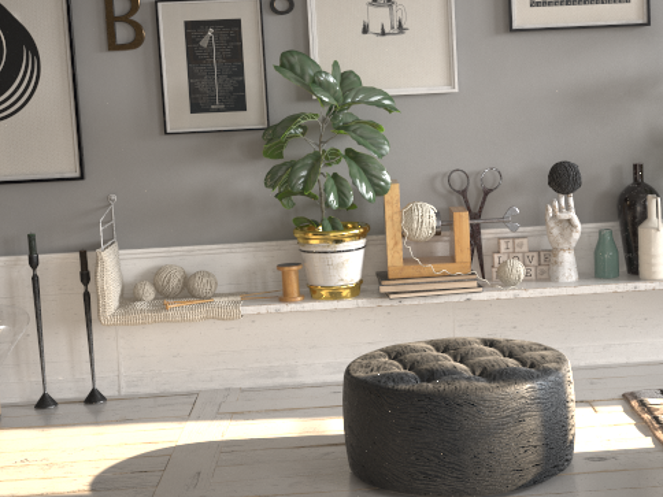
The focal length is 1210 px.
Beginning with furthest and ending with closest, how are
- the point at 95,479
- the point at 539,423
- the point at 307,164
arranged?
the point at 307,164
the point at 95,479
the point at 539,423

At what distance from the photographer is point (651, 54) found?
15.9 ft

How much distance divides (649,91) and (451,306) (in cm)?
120

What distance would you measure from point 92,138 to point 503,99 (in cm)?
165

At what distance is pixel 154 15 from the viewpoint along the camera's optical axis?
4.84 meters

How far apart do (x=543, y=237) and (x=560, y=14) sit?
914 millimetres

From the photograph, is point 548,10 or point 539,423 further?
point 548,10

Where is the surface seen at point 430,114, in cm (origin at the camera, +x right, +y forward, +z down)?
(40, 489, -54)

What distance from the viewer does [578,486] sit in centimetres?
359

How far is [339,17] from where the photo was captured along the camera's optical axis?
15.8 ft

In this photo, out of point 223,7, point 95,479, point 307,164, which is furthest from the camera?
point 223,7

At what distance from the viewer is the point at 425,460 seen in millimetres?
3520

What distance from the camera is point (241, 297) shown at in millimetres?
4850

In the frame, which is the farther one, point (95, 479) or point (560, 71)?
point (560, 71)

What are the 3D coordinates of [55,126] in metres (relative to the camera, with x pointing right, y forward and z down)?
(-1.08, 4.89, -0.48)

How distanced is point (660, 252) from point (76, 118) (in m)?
2.36

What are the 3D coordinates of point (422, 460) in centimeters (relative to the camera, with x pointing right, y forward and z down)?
(27, 352, 62)

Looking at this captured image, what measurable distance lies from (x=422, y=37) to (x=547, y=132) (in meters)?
0.64

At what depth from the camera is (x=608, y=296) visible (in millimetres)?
4985

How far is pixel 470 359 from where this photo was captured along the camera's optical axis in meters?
3.82

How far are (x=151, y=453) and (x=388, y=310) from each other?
123cm

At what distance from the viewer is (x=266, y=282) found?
4991 mm

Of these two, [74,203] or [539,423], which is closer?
[539,423]
